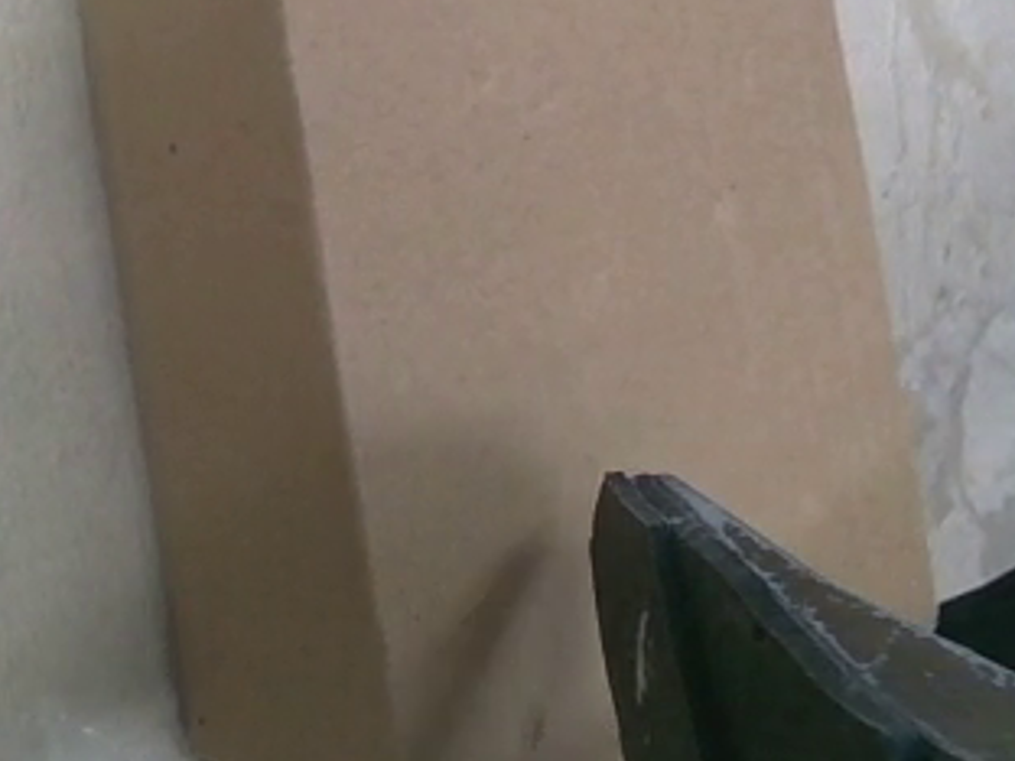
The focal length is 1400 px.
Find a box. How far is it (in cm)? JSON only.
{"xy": [496, 219], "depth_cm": 15.7}
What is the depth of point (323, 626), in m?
0.154
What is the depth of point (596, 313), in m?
0.164
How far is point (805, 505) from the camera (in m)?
0.180
